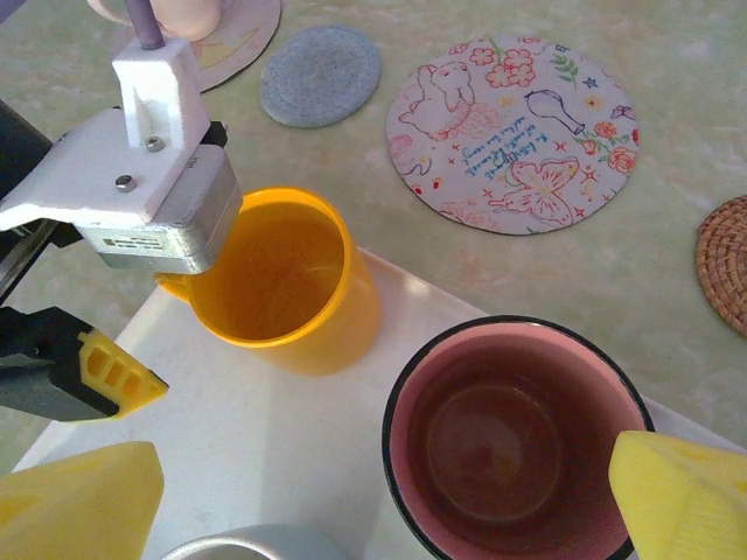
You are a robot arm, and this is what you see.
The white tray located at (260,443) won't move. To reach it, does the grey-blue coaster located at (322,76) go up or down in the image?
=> Down.
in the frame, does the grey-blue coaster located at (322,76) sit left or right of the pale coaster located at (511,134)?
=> Left.
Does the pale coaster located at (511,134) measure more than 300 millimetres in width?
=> No.
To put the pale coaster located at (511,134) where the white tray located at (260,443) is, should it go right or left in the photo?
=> Left.
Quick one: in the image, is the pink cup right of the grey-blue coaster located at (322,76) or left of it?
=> Right.
